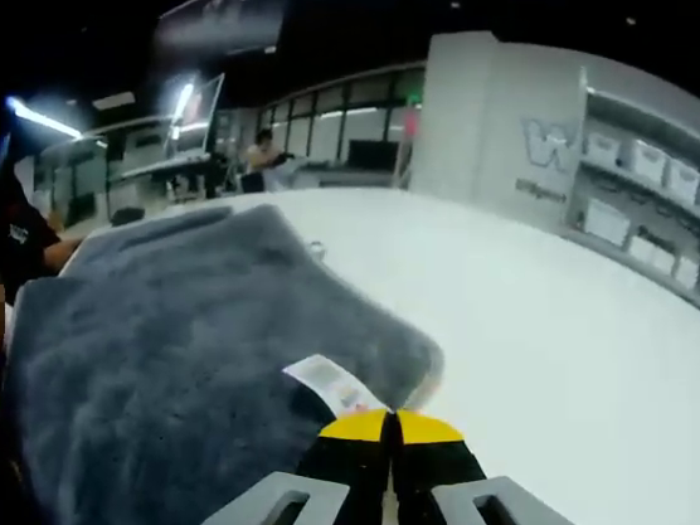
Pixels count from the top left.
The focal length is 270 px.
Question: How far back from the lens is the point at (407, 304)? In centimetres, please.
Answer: ~22.3 centimeters.

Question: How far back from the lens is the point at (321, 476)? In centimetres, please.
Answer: ~6.0 centimeters.

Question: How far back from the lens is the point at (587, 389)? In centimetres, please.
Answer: ~11.7 centimeters.

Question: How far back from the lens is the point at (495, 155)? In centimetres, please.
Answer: ~226.8 centimeters.

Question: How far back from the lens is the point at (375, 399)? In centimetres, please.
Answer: ~12.1 centimeters.

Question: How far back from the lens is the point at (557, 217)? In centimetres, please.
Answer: ~191.0 centimeters.

